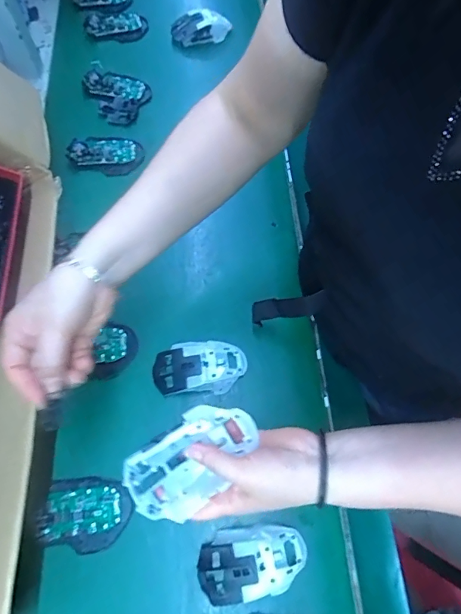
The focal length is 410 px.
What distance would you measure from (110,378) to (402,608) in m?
0.422

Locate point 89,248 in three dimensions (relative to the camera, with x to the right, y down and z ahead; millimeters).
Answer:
(-120, -50, 356)

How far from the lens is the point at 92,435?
51.8 centimetres

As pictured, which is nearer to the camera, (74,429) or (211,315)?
(74,429)

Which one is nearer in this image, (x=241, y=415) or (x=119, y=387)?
(x=241, y=415)

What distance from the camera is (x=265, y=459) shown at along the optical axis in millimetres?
333

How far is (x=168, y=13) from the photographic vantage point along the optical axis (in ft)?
2.632

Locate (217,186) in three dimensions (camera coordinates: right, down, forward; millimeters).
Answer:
(-12, -115, 389)

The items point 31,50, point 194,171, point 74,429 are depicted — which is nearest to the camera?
point 194,171

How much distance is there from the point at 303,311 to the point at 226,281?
0.188 metres

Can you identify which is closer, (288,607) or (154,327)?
(288,607)

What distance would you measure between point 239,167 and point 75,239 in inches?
12.75

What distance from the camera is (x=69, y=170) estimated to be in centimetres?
65.7

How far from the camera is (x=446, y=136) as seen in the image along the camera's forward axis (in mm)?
200

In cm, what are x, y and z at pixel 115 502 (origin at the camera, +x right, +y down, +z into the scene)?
(-12.9, 22.1, 48.4)

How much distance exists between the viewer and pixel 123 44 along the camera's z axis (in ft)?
2.525

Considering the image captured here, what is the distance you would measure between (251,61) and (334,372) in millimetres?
370

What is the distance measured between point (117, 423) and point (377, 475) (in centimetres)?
32.8

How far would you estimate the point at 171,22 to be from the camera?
78.1cm

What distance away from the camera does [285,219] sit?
0.636m

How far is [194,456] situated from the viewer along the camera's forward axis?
14.11 inches

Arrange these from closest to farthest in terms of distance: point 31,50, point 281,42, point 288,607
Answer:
1. point 281,42
2. point 288,607
3. point 31,50

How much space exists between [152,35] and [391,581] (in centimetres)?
94.8
